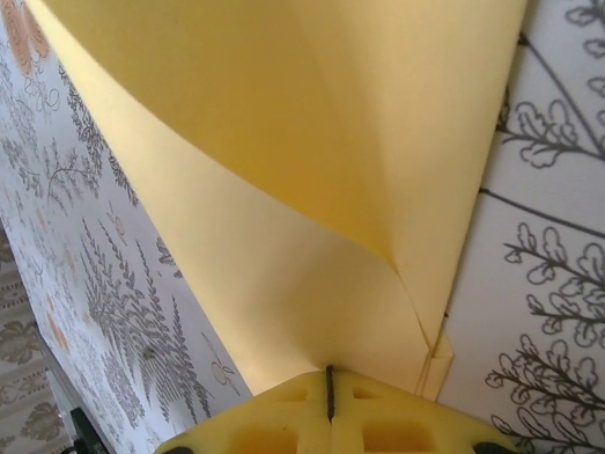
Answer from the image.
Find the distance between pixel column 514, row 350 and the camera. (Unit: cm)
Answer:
Roughly 5.9 cm from the viewpoint.
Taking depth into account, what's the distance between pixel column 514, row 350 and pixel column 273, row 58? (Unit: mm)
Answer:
My estimate is 54 mm.
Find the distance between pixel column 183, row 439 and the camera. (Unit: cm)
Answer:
About 6.6 cm.
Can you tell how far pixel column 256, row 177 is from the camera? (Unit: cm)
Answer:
Looks like 7.3 cm.
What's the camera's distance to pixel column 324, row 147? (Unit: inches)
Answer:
About 2.7 in from the camera.
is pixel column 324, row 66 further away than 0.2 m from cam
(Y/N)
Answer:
N
